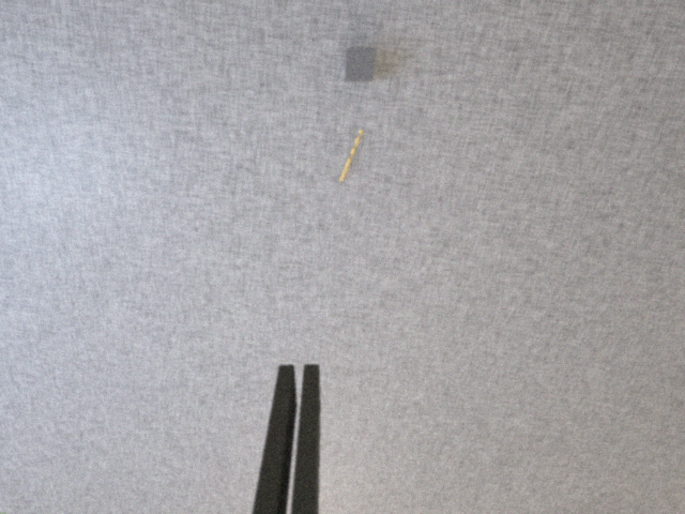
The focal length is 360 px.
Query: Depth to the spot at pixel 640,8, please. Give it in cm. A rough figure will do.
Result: 32 centimeters
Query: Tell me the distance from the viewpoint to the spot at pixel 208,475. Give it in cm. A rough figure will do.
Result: 54 centimeters
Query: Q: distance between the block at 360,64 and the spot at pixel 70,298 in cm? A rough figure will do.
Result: 42 centimeters
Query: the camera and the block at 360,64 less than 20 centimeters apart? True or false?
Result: false
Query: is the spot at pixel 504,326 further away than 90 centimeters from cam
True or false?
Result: false
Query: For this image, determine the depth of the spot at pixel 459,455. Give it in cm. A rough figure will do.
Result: 52 centimeters
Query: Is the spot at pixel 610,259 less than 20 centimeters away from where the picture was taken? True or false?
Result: false
